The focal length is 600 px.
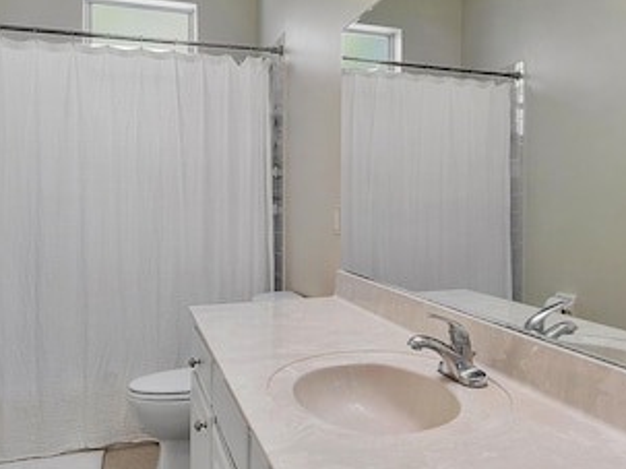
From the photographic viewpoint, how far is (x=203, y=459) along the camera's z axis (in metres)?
1.74

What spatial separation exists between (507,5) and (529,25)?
0.10 metres

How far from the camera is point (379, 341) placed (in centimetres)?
158

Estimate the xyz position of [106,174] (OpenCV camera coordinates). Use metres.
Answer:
(-0.95, -0.29, 2.90)

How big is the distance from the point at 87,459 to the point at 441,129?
227 centimetres

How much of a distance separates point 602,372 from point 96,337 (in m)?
2.47

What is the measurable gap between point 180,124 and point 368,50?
130cm

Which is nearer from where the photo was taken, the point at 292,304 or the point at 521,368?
the point at 521,368

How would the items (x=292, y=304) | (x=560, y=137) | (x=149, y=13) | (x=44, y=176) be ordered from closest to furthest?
(x=560, y=137) < (x=292, y=304) < (x=44, y=176) < (x=149, y=13)

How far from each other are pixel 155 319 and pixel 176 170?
2.37ft

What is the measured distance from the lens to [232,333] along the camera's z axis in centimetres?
168

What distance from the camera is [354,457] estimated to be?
2.83ft

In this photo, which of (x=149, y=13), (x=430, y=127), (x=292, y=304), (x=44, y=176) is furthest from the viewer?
(x=149, y=13)

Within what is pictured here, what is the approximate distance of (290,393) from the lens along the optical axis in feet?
3.87

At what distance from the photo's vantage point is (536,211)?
4.08 ft

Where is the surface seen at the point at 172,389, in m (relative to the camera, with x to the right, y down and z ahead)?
(-0.54, 0.60, 2.46)

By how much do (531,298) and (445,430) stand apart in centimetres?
43

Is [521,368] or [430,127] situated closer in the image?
[521,368]

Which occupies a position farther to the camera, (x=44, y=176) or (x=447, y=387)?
(x=44, y=176)

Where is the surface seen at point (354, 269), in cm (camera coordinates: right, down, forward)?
(16, 12, 213)

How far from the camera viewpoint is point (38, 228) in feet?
9.28

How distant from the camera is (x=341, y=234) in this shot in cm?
219

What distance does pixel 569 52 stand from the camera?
112 centimetres
